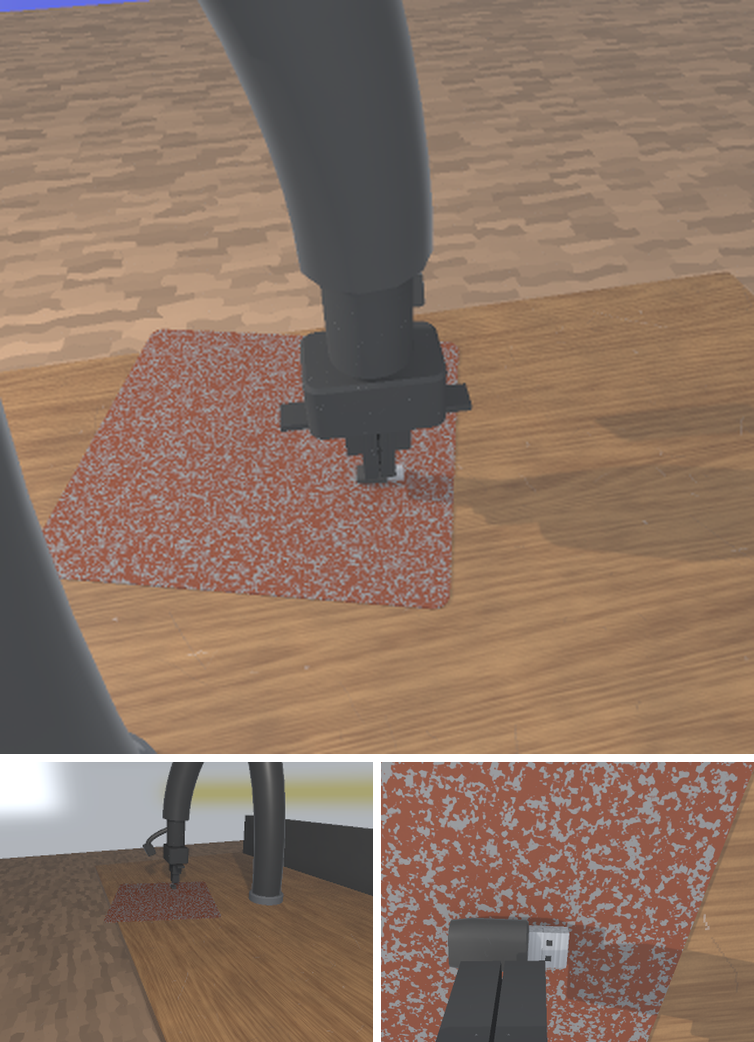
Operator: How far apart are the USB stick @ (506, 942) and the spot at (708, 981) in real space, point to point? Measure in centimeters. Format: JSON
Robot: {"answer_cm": 7.1}
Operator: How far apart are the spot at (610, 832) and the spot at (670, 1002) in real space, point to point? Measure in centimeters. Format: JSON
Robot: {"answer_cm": 6.5}
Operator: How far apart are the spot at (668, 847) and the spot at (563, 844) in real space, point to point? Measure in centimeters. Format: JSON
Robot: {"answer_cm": 3.0}
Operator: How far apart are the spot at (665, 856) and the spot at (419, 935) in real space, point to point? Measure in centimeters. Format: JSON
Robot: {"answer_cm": 7.8}
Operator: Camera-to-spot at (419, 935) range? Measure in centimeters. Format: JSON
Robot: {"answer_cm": 12.0}
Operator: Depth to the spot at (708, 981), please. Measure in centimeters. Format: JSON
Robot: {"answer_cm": 13.7}
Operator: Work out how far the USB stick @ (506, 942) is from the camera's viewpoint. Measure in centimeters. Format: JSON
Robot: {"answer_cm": 11.2}
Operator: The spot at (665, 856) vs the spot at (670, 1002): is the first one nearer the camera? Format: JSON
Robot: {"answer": true}
